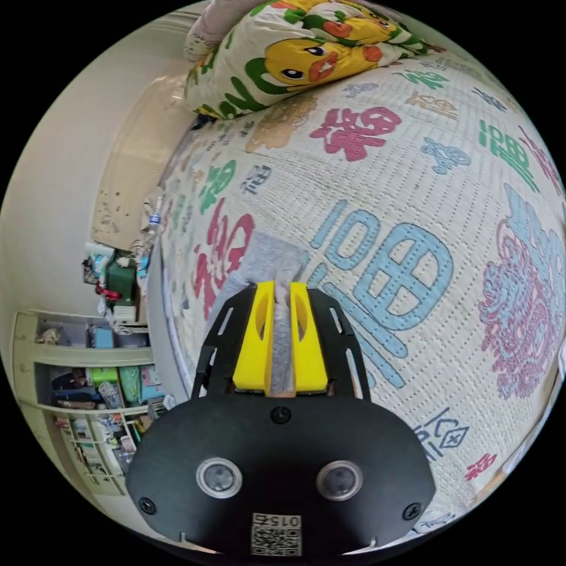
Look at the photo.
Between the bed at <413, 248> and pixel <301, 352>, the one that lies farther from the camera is the bed at <413, 248>.
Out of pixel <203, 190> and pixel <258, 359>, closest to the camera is pixel <258, 359>.
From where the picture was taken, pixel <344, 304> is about 14.8 cm away.
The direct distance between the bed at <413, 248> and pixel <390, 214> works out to 3.8 cm.
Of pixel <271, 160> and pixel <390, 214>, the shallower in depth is pixel <390, 214>.
